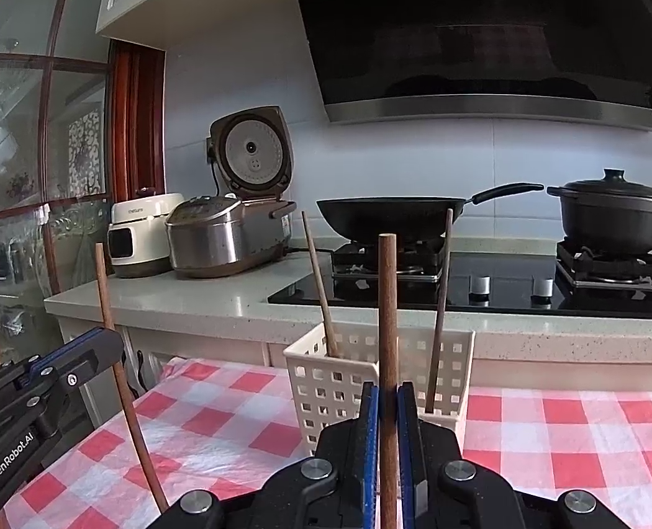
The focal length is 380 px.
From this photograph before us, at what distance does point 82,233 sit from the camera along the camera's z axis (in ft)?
4.465

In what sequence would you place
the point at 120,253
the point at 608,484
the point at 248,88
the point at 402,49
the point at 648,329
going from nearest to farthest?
the point at 608,484
the point at 648,329
the point at 402,49
the point at 120,253
the point at 248,88

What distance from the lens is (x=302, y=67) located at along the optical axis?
1084mm

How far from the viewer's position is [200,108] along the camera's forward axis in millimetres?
1263

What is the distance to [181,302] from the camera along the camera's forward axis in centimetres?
71.1

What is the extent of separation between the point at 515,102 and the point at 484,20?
0.726 ft

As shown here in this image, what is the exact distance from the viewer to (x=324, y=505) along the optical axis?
0.066 m

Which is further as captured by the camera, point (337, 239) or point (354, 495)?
point (337, 239)

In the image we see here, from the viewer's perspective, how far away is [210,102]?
1.242 m

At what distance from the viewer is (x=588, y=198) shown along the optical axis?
0.555m

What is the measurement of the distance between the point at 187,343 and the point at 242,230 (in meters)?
0.318

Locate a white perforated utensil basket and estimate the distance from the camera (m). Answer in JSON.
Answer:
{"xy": [321, 387], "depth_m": 0.305}

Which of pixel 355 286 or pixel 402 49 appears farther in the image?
pixel 402 49

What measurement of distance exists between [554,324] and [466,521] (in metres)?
0.470

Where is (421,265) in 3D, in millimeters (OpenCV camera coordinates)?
(177, 0, 701)

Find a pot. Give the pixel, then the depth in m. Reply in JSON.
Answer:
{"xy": [610, 214], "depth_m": 0.527}

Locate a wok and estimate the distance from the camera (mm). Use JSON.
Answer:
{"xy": [390, 214], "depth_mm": 675}

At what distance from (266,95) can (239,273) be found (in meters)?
0.609

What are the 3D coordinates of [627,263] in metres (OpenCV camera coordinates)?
(0.535, -0.014, 0.534)

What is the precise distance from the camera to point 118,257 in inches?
39.68
